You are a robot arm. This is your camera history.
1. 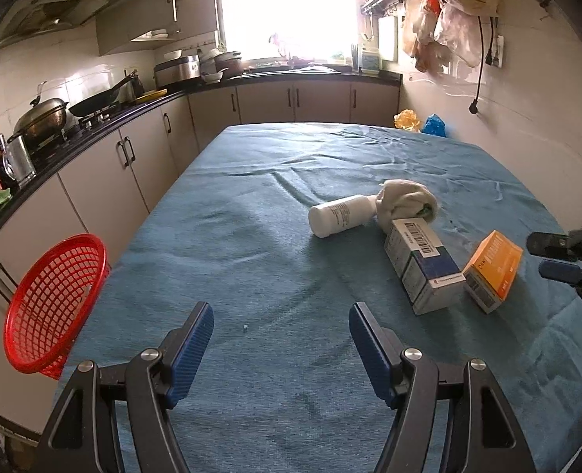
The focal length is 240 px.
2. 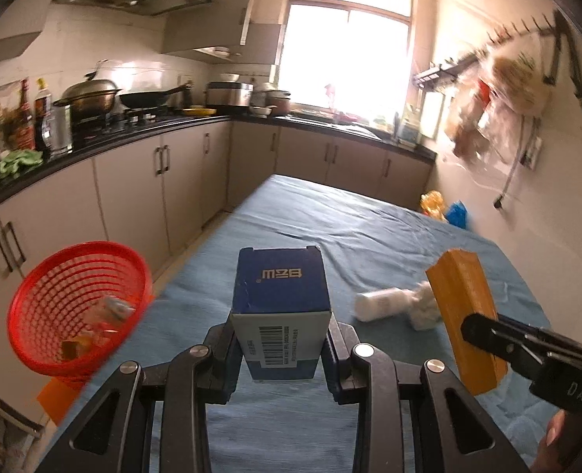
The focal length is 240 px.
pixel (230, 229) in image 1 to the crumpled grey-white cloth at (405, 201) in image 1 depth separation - 4.5 cm.
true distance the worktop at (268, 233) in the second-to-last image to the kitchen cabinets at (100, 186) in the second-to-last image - 90.1 cm.
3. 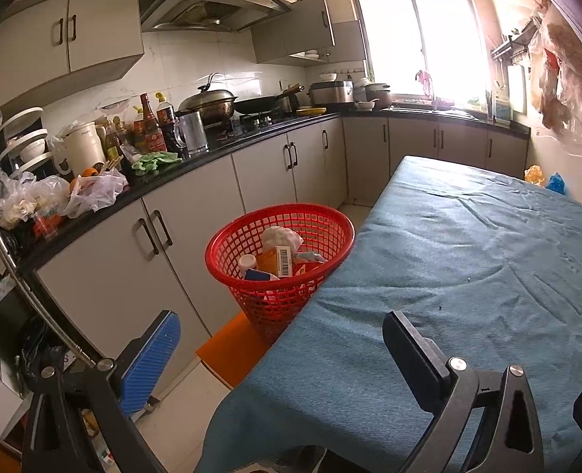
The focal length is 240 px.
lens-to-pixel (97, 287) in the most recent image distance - 50.7 cm.
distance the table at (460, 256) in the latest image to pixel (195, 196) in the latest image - 76.1 cm.
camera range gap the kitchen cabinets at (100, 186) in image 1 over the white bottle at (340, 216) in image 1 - 50.5 cm.
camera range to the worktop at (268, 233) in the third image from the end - 23.3 cm.
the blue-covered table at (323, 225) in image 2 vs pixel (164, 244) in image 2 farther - Pixel (164, 244) in image 2.
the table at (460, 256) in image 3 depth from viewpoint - 24.7 cm.
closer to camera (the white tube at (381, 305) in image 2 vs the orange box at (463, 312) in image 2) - The orange box.
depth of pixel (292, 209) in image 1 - 26.2 cm.
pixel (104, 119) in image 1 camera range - 81.6 cm.
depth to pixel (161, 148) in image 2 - 92.3 cm.
